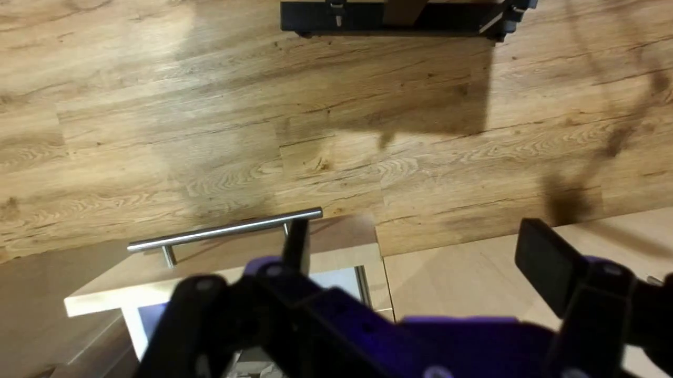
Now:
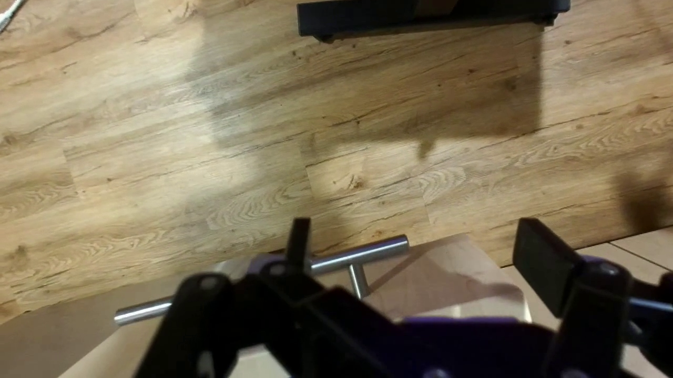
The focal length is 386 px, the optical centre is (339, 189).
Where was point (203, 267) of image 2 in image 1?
[182, 229]
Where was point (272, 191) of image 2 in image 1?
[247, 166]
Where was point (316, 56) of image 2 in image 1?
[295, 49]
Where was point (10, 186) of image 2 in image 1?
[4, 142]
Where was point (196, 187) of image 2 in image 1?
[179, 157]
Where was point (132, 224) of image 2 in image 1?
[118, 186]
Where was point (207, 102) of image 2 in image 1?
[194, 80]
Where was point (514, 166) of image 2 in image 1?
[460, 161]
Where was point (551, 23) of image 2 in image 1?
[501, 40]
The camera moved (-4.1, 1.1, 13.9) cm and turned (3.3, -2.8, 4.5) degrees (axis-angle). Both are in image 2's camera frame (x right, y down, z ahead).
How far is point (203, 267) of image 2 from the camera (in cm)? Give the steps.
Match in image 1: (182, 229)
Lens distortion: small
Corrected for the turn = (182, 229) rotated by (-3.3, 2.8, -4.5) degrees = (207, 262)
Parallax in y = 262 - 267 = -5 px, too small to triangulate
Depth ~ 107.2 cm
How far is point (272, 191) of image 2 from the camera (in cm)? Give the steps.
Match in image 1: (247, 166)
Lens distortion: small
Corrected for the turn = (247, 166) rotated by (-3.3, 2.8, -4.5) degrees = (266, 195)
Parallax in x = 266 - 272 = -6 px, too small to triangulate
Depth ~ 103.1 cm
